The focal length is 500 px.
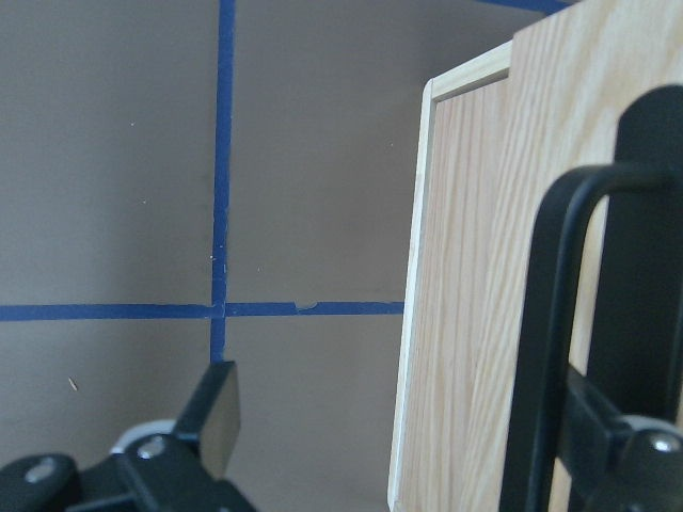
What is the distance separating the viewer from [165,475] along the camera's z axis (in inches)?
3.57

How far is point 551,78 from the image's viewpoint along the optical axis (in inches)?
8.46

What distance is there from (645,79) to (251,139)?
0.234 meters

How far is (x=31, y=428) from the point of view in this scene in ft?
1.062

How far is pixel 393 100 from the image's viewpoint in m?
0.354

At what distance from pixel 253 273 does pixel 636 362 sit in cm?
25.3

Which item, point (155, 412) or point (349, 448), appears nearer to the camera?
point (155, 412)

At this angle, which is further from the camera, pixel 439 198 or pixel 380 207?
pixel 380 207

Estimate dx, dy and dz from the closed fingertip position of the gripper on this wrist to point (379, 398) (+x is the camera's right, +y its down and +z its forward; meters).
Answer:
(0.011, 0.072, 0.225)

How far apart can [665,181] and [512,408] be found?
0.074 m

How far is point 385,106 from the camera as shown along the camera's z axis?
1.157ft

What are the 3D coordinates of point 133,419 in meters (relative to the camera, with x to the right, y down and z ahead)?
(-0.147, 0.113, 0.340)

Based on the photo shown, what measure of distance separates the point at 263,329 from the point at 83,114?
0.586ft

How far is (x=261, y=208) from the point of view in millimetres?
341

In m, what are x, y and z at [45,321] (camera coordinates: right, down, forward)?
(-0.194, 0.043, 0.317)

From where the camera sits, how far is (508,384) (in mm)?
240

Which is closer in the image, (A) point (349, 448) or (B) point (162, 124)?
(B) point (162, 124)

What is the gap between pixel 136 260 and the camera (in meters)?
0.325

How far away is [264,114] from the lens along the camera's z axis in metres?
0.333

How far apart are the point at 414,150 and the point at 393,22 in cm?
8.9

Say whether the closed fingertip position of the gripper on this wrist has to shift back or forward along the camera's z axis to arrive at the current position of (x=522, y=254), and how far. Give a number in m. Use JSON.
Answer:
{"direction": "forward", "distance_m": 0.073}

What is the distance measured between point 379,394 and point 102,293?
20.9cm

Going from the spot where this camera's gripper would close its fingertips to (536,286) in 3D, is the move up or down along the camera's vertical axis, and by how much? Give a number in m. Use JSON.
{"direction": "up", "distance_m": 0.030}

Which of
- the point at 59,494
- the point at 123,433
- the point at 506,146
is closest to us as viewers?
the point at 59,494

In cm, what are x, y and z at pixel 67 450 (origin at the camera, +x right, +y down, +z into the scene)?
(-18.8, 13.1, 33.1)

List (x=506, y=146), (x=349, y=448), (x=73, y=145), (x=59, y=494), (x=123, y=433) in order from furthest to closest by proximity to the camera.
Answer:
(x=349, y=448), (x=123, y=433), (x=73, y=145), (x=506, y=146), (x=59, y=494)

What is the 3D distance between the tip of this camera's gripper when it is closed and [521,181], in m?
0.125
